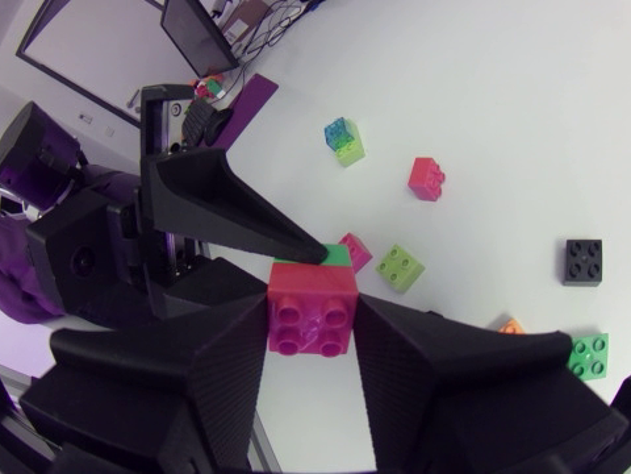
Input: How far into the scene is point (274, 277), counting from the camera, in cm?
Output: Approx. 10.8 cm
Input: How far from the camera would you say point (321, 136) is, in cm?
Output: Approx. 44.4 cm
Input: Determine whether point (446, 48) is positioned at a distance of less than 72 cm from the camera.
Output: Yep
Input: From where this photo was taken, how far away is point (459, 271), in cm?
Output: Approx. 23.6 cm
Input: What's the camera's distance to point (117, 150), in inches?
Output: Approx. 80.8 in
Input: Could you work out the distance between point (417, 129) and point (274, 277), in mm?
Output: Approx. 288 mm
